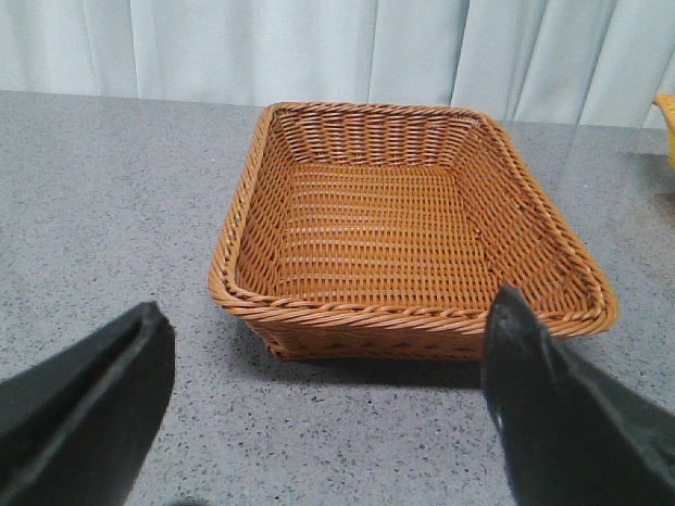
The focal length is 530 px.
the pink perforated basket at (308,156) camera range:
Not found.
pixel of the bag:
Not visible.
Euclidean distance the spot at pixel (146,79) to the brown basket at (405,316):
58.2 centimeters.
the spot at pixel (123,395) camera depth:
8.7 centimeters.
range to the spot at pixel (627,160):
65.5 centimeters.
